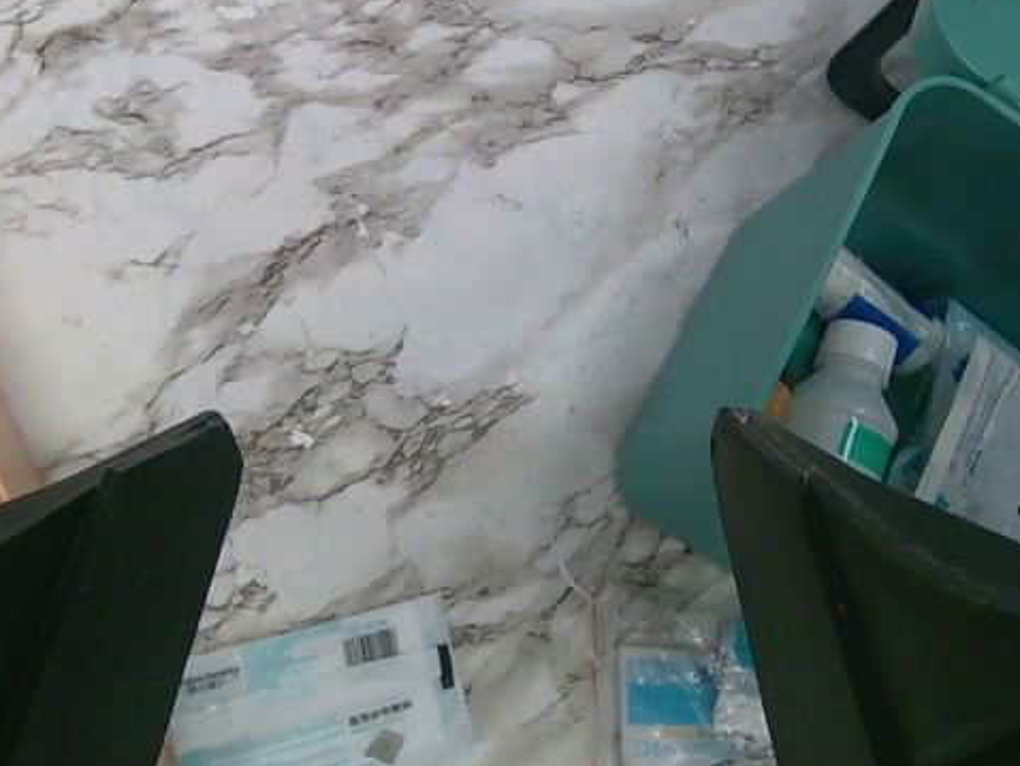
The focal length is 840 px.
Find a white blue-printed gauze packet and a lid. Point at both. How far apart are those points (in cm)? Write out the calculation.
White blue-printed gauze packet: at (319, 713), depth ≈ 29.3 cm
Lid: at (858, 340), depth ≈ 33.3 cm
Gap in the image plane ≈ 24.4 cm
Depth gap = 33.3 − 29.3 = 4.0 cm
Total distance = √(gap in the image plane² + depth gap²) = √(24.4² + 4.0²) = 24.7 cm
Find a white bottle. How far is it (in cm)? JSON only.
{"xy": [839, 410], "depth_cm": 31.6}
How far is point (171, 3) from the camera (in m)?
0.342
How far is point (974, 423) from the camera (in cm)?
32.6
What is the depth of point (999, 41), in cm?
32.6
